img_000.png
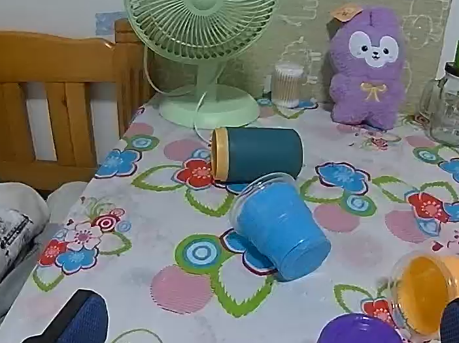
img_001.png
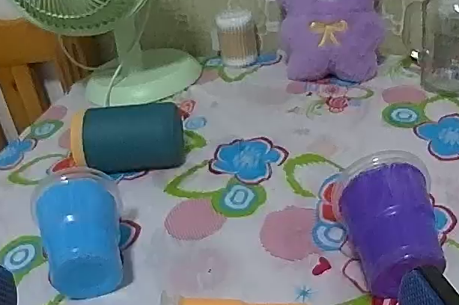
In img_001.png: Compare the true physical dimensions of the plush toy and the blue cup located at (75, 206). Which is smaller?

blue cup

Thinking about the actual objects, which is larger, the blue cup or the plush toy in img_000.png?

plush toy

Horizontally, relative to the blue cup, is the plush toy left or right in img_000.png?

right

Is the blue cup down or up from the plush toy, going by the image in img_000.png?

down

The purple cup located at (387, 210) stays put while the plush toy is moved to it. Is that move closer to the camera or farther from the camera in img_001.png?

closer

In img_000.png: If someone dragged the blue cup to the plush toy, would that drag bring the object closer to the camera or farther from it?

farther

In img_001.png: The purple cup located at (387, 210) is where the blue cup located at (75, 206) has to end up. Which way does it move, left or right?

right

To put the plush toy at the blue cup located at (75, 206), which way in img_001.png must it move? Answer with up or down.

down

